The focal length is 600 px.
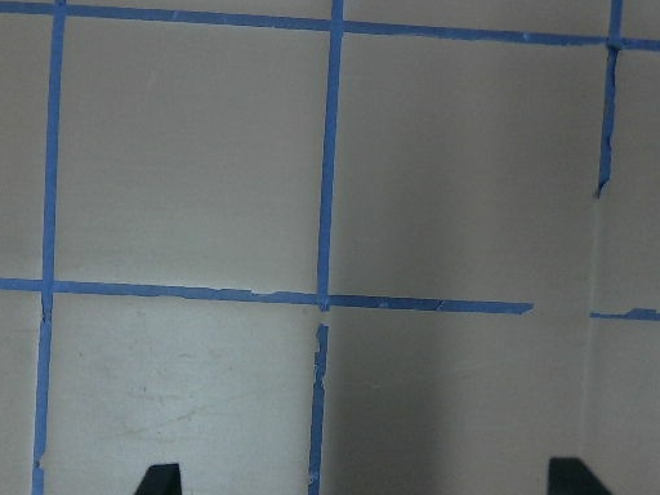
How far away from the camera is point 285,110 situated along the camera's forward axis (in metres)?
0.523

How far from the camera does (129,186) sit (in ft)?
1.695

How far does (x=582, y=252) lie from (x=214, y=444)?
0.366 meters

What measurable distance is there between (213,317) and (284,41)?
0.249 m

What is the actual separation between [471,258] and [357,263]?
0.100 metres

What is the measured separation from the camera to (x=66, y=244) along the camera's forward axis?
1.686 feet

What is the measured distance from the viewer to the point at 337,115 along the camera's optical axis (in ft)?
1.724

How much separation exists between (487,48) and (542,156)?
106 mm

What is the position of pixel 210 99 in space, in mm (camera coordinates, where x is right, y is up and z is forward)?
(-104, 128, 520)

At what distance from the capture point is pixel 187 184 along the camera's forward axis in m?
0.519

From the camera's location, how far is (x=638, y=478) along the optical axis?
0.538 metres

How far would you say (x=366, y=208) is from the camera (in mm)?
527

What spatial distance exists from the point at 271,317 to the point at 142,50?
0.844ft

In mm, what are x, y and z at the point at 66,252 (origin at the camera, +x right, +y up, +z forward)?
(-229, -4, 514)

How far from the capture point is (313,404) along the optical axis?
20.63 inches

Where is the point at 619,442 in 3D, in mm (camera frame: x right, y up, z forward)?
(259, -175, 538)

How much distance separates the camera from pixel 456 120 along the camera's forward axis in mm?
531

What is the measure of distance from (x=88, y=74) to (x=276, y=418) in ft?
1.121
